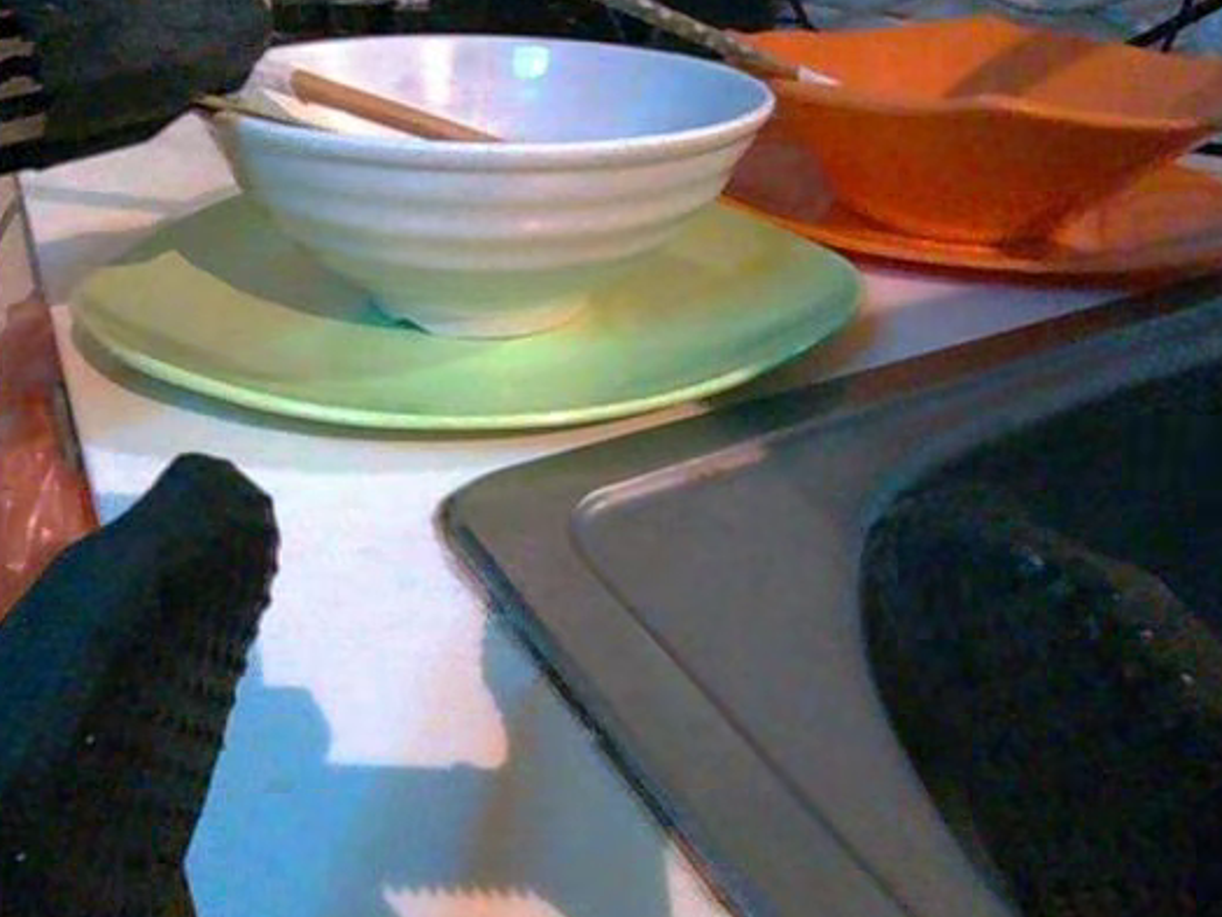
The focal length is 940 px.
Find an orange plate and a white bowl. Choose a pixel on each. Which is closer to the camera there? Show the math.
Orange plate: at (1181, 220), depth: about 32.8 cm
White bowl: at (469, 236), depth: about 21.1 cm
Comparison: 21.1 < 32.8
Answer: white bowl
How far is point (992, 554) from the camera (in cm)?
8.2
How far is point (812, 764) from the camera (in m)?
0.15
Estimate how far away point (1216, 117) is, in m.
0.28
